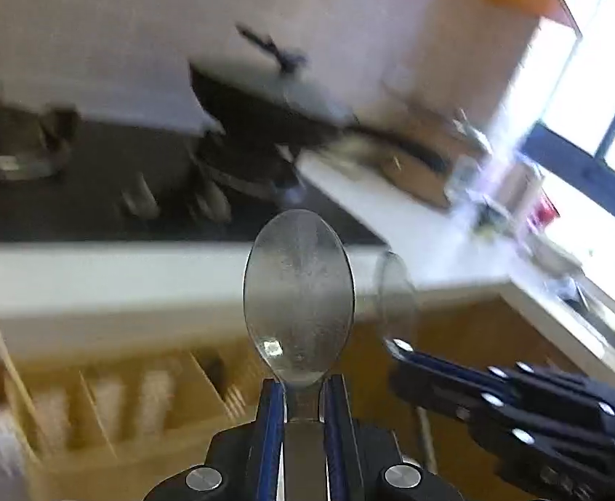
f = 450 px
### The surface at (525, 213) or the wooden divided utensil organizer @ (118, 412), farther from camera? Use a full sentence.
Of the pair the surface at (525, 213) and the wooden divided utensil organizer @ (118, 412), the one farther out is the surface at (525, 213).

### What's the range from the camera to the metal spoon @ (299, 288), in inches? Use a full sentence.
The metal spoon @ (299, 288) lies at roughly 5.4 inches from the camera.

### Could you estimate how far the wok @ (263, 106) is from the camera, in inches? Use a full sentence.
The wok @ (263, 106) is at a depth of 24.0 inches.

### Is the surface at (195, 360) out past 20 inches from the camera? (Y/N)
N.

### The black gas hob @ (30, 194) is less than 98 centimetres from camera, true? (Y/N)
Y.

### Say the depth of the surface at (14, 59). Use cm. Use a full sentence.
The surface at (14, 59) has a depth from the camera of 64.0 centimetres.

